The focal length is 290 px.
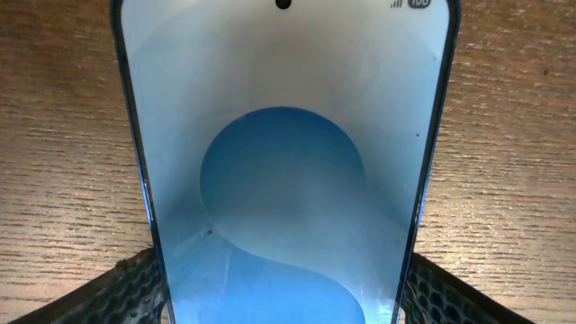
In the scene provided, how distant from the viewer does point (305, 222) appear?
0.265ft

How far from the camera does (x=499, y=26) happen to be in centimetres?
7.2

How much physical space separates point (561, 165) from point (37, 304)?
179mm

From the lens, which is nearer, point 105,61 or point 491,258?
point 105,61

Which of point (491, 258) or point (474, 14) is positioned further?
point (491, 258)

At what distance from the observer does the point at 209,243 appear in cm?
8.4

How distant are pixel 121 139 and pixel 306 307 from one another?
2.97 inches

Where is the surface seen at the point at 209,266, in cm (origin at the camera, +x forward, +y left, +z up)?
(8.7, 2.4, -3.1)

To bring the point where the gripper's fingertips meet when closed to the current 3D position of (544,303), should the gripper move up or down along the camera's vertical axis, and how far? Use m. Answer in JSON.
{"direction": "down", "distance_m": 0.017}

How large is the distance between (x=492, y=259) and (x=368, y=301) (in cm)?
4.5

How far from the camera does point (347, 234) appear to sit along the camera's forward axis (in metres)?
0.08

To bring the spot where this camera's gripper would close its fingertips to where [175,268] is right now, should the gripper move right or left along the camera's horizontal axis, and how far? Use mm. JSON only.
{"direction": "left", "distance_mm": 33}

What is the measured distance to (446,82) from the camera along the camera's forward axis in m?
0.07

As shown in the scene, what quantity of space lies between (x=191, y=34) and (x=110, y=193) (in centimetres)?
5.5

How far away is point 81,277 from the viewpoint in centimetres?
10.0

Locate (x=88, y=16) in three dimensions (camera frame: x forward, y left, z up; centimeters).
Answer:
(7.1, 4.9, 3.6)

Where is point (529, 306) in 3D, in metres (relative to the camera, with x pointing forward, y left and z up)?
(0.105, -0.088, -0.052)

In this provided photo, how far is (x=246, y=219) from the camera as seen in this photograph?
0.265ft

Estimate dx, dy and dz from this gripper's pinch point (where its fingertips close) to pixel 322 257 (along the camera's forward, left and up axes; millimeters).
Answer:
(-10, -11, 6)

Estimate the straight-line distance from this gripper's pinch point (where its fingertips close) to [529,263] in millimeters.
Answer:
83

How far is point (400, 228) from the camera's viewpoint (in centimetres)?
8.5

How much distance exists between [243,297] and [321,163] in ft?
0.17

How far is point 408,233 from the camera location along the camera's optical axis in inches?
3.39

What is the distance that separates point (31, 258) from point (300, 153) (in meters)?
0.10
